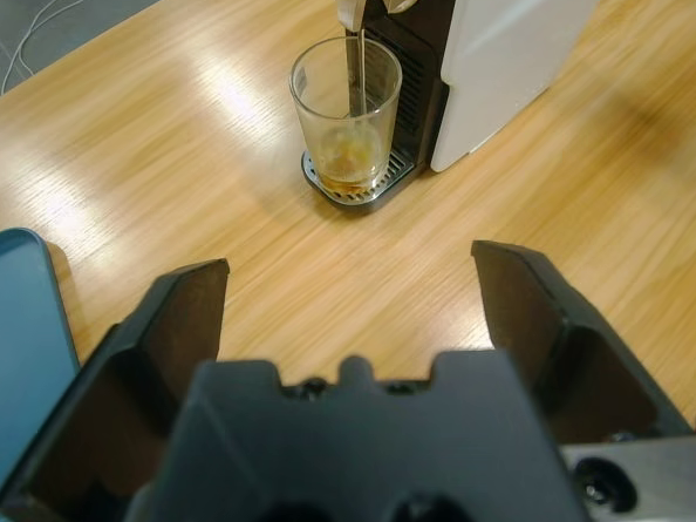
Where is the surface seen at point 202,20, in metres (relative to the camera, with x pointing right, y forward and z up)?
(-0.172, 0.427, 0.283)

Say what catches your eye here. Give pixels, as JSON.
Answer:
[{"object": "tumbler", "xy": [346, 116]}]

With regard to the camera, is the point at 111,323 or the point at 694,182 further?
the point at 694,182

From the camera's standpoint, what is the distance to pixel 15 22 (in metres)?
1.70

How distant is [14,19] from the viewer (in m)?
1.71

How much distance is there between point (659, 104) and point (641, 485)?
450 millimetres

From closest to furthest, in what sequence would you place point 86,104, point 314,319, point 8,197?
1. point 314,319
2. point 8,197
3. point 86,104

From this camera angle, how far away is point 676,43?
1.273ft

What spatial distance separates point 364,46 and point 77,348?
1.028 ft

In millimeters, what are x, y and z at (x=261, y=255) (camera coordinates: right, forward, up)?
(-74, 301, 5)

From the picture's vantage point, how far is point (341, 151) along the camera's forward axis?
0.25m

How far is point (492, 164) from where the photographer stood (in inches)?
12.97

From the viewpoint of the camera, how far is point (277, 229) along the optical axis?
1.019 ft

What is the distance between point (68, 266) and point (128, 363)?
0.30 m

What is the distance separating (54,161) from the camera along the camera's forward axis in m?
0.35

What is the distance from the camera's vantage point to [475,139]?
0.32 meters

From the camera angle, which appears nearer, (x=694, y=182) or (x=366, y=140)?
(x=366, y=140)

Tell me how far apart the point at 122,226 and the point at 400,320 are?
10.32 inches
